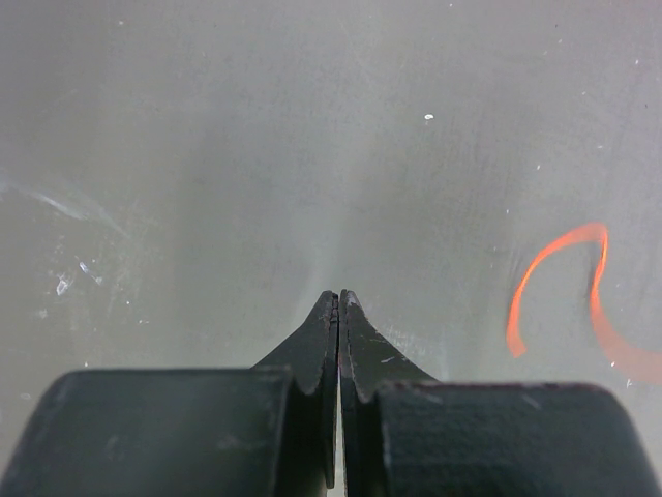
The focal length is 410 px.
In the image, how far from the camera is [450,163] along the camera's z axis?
0.615 ft

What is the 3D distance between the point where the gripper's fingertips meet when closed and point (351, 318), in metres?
0.036

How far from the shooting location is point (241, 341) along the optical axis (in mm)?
170

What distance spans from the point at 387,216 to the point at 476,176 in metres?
0.049

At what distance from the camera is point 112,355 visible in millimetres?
159

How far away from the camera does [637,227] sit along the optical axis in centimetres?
21.7

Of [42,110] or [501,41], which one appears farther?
[501,41]

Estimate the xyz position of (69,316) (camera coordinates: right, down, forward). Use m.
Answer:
(-0.103, 0.026, 0.154)

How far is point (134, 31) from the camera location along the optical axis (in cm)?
15.2

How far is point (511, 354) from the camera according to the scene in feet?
0.667

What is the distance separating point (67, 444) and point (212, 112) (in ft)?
0.493

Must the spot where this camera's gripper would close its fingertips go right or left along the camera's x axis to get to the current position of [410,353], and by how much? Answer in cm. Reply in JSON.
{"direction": "right", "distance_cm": 3.4}

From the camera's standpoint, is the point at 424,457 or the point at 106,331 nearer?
the point at 424,457

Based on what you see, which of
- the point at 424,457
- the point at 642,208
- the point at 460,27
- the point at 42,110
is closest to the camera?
the point at 424,457

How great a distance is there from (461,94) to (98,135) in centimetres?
15.5

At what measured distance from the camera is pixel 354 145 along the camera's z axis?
0.176 meters

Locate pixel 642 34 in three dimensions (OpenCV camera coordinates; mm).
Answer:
(159, -111, 208)

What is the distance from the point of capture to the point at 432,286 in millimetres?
190

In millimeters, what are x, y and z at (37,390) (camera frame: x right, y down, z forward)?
(-114, 54, 153)

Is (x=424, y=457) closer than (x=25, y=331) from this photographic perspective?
Yes

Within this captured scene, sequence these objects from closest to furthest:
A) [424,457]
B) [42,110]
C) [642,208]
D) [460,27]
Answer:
[424,457], [42,110], [460,27], [642,208]

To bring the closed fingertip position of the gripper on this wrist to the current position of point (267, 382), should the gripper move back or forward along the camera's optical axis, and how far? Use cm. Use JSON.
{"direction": "back", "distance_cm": 11.5}

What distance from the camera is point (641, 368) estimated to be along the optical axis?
0.225 meters

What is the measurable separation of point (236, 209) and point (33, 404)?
0.107 metres

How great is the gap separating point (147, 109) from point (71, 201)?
0.148 ft

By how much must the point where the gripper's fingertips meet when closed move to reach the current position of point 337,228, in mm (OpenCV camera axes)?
(0, -28, 28)

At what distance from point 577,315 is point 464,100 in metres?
0.126
